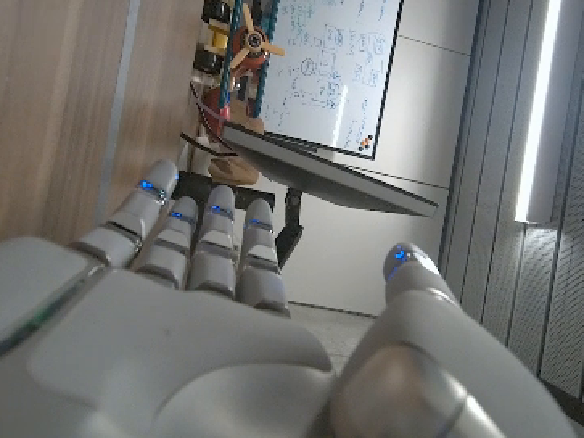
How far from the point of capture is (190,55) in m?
0.462

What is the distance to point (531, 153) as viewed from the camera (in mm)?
1652

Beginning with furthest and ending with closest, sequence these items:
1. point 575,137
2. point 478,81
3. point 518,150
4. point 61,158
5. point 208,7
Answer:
point 478,81, point 518,150, point 575,137, point 208,7, point 61,158

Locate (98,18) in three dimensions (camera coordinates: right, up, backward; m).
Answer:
(-0.109, 0.105, -0.195)

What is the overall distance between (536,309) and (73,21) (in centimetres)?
198.4

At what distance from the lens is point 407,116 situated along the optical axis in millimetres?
2327

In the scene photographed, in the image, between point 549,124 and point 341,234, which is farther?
point 341,234

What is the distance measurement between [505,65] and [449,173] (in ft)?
2.164

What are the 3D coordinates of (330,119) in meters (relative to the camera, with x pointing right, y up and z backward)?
(0.222, 0.533, -2.051)

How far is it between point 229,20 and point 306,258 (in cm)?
171.1

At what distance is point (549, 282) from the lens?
1.621m

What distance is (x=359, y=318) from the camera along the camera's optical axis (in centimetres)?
232.2

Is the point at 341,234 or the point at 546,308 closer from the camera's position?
the point at 546,308

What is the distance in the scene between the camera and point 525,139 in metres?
1.858

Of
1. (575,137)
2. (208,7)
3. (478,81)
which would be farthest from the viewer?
(478,81)

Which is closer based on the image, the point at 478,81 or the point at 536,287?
the point at 536,287

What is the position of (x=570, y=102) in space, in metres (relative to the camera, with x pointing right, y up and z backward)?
(1.262, 0.492, -1.630)

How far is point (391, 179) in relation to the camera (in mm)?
2341

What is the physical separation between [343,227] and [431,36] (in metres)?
1.295

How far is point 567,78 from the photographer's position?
163.0 cm

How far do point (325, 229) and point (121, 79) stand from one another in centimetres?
208.9

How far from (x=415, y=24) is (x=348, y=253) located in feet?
4.727

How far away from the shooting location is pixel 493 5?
2239mm
